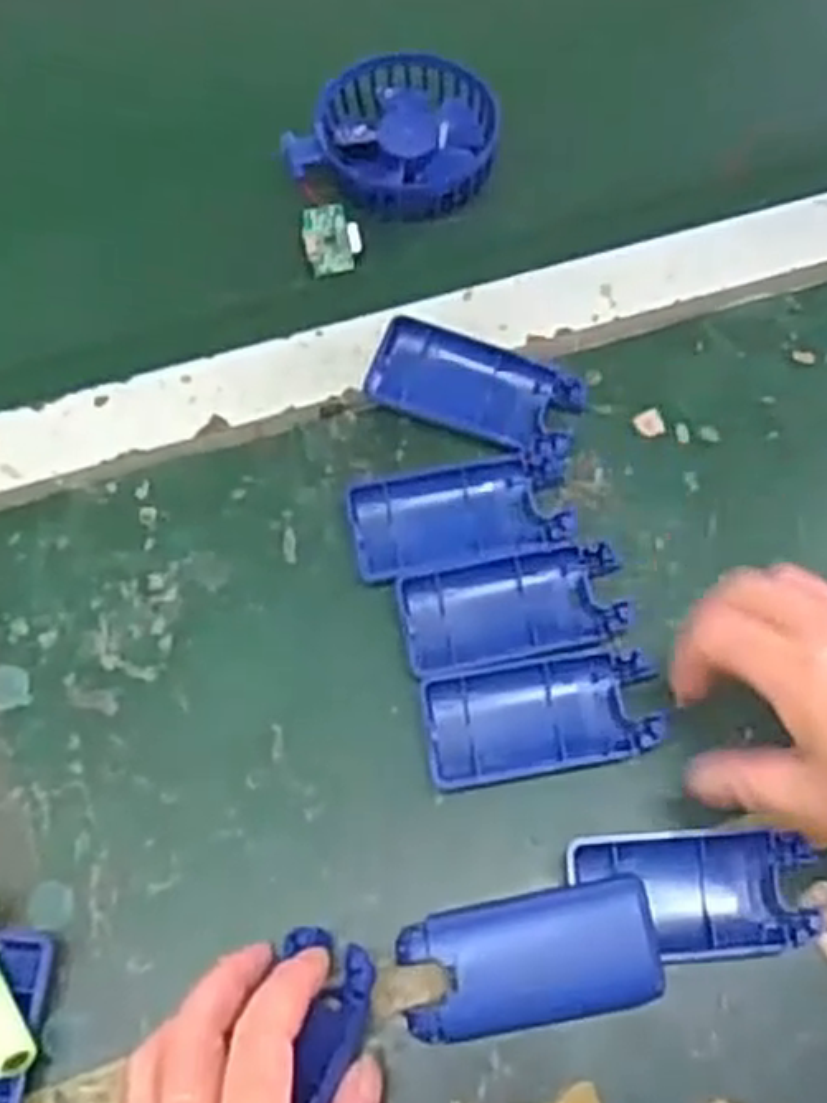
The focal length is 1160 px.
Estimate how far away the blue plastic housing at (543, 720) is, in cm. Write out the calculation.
Edge pixels: (427, 757), (662, 714)
True size ≈ 9.7 cm
Apparent size = √((662 - 427)² + (757 - 714)²) = 239 px
Distance = focal length × true size / apparent size = 1160 × 9.7 / 239 = 47.1 cm
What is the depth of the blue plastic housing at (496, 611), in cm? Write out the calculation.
Edge pixels: (405, 650), (623, 602)
True size ≈ 9.4 cm
Apparent size = √((623 - 405)² + (650 - 602)²) = 223 px
Distance = focal length × true size / apparent size = 1160 × 9.4 / 223 = 48.9 cm
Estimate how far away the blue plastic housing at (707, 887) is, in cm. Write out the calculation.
Edge pixels: (564, 871), (816, 860)
True size ≈ 9.6 cm
Apparent size = √((816 - 564)² + (871 - 860)²) = 252 px
Distance = focal length × true size / apparent size = 1160 × 9.6 / 252 = 44.2 cm
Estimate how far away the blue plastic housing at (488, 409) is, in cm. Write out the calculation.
Edge pixels: (375, 351), (570, 440)
True size ≈ 9.7 cm
Apparent size = √((570 - 375)² + (440 - 351)²) = 214 px
Distance = focal length × true size / apparent size = 1160 × 9.7 / 214 = 52.6 cm
